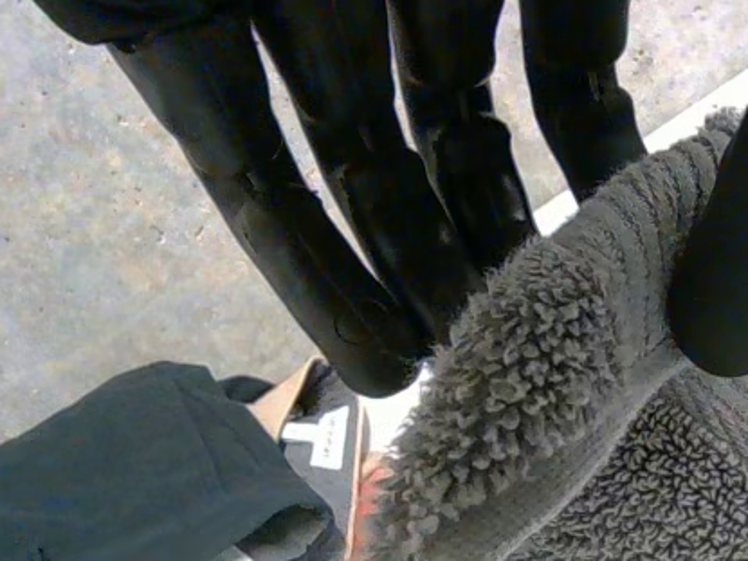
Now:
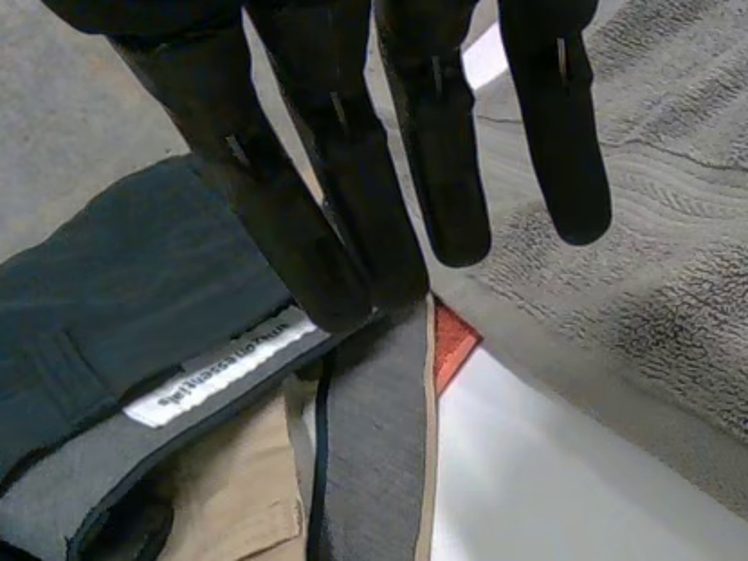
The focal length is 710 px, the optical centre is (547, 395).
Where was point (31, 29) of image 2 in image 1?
[71, 226]
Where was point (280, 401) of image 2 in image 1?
out of view
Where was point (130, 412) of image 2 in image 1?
out of view
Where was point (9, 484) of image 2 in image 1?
out of view
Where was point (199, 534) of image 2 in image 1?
out of view
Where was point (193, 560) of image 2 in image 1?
out of view
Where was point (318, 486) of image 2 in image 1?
out of view
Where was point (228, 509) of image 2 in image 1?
out of view
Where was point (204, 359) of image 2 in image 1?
out of view
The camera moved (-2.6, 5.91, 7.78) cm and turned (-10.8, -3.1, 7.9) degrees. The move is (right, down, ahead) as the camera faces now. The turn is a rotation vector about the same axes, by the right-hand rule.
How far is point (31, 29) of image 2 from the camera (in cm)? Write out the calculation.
In image 1: (71, 226)
Lens distortion: small
Corrected for the turn = (71, 226) rotated by (10.8, 3.1, -7.9) degrees = (73, 154)
Disparity in y = 154 - 29 = 125 px
Pixels from centre = 154 - 395 = -241 px
Depth = (focal length * move down - pixels from centre * move ahead) / disparity = (710 * 5.91 - (-241) * 7.78) / 125 = (4196.1 - (-1874.98)) / 125 = 6071.08 / 125 = 48.6 cm
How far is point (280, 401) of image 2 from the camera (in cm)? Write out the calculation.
In image 1: out of view, so can't triangulate
Depth by eye ~ 25.0 cm
